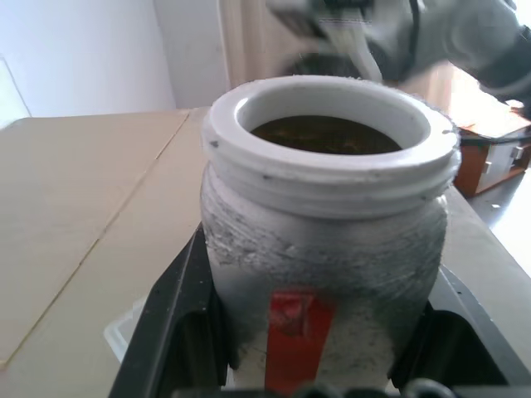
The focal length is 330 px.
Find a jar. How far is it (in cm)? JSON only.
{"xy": [349, 228], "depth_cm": 5.1}
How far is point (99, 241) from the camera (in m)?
0.344
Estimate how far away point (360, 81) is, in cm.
6.6
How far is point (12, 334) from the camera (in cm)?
25.3
